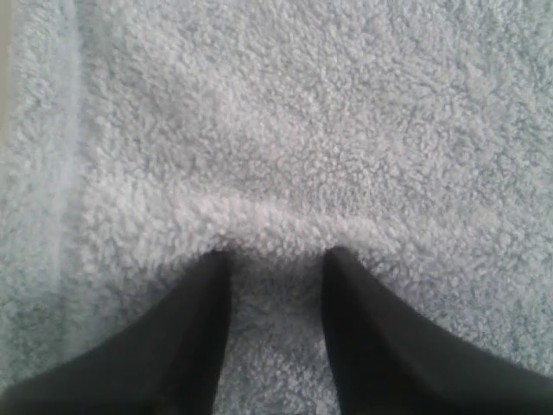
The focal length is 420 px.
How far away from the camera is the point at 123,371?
0.199 ft

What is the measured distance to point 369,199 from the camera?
5.11 inches

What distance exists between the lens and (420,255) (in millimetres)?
131

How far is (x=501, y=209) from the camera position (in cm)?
13.5

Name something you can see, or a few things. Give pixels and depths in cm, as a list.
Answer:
- towel [302, 130]: 12.9 cm

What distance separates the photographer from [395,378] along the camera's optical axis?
6.4 cm

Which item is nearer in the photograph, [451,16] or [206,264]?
[206,264]

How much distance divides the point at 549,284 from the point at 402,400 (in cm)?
9.9

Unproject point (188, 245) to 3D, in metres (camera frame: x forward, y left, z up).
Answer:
(0.116, 0.024, -0.016)

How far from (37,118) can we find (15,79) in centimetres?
1.2

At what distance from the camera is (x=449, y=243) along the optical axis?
0.435 feet

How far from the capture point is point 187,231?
0.116m

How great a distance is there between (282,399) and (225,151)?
7.0 centimetres

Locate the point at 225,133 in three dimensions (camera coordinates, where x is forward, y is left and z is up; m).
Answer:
(0.122, 0.014, 0.016)

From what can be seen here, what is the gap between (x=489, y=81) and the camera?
0.138 metres

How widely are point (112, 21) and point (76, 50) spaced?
13 mm
